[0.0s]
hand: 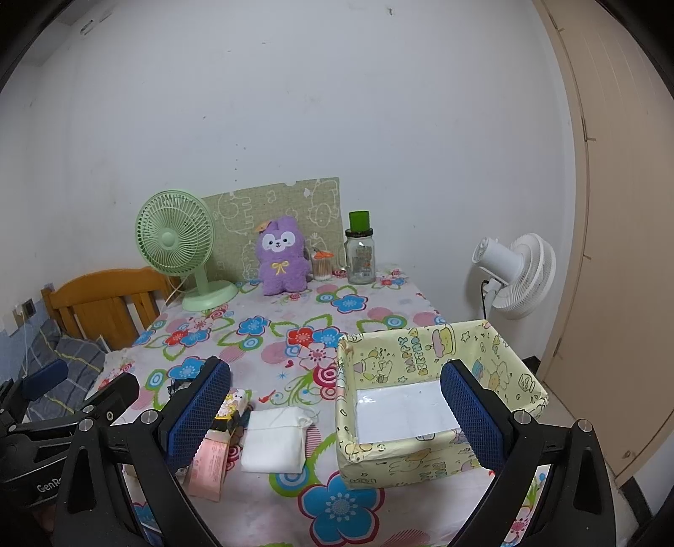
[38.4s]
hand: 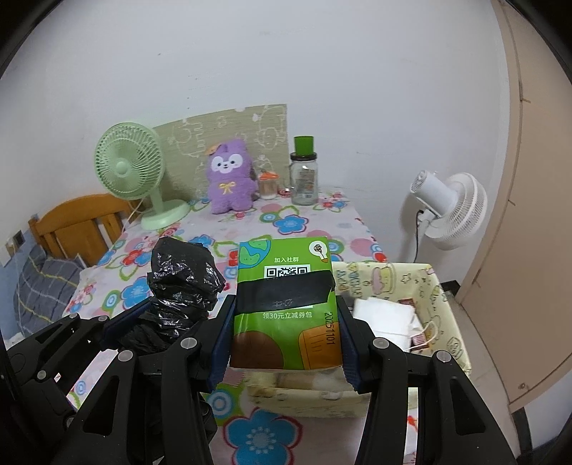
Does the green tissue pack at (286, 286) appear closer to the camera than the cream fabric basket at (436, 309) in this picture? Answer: yep
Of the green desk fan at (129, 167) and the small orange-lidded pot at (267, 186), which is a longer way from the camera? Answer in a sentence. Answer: The small orange-lidded pot is the farther one.
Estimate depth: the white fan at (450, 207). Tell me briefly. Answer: Roughly 56.9 cm.
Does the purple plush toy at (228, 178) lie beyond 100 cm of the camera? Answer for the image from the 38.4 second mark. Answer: nope
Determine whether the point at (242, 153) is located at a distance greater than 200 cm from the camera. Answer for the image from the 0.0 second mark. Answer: nope
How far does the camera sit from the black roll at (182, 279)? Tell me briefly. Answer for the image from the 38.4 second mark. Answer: Roughly 12.4 cm from the viewpoint.
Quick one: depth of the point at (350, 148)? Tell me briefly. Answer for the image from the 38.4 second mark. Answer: Close to 66.3 cm.
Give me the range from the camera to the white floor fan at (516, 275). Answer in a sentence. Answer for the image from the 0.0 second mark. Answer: It's about 66.4 cm away.
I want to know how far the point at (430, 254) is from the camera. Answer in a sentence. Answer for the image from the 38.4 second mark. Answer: The camera is 95.4 cm from the point at (430, 254).
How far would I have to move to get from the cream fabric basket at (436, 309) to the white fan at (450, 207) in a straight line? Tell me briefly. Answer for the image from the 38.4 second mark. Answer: 56.7 cm
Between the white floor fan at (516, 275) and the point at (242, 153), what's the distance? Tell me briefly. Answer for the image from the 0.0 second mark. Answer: Just about 91.2 cm.
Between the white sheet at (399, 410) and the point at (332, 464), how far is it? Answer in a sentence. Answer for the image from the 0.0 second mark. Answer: I'd say 11.1 cm.
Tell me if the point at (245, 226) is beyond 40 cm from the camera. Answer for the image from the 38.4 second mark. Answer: yep
